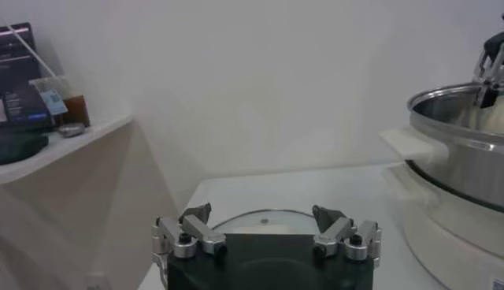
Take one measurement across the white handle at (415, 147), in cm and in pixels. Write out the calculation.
Actual size ≈ 8.2 cm
Opposite edges: (383, 131), (442, 161)
Size in pixels = √((442 − 383)² + (161 − 131)²) = 66 px
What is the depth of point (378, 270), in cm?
36.2
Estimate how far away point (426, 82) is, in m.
0.576
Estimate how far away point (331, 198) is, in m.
0.543
